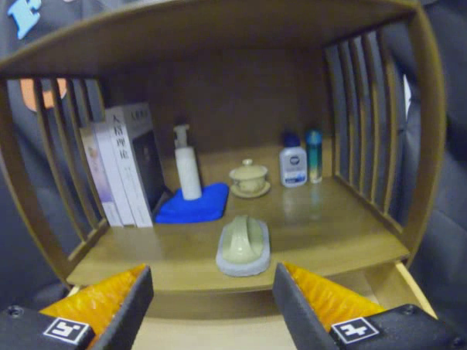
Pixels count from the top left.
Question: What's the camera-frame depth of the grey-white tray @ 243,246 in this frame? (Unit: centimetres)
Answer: 31.4 centimetres

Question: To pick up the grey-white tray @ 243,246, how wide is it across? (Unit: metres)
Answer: 0.072 metres

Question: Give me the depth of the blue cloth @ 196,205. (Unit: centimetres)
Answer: 51.1 centimetres

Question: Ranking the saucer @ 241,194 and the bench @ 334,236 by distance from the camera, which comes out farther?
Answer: The saucer

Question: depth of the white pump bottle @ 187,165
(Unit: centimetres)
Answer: 54.7 centimetres

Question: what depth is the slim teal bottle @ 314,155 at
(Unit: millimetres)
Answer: 548 millimetres

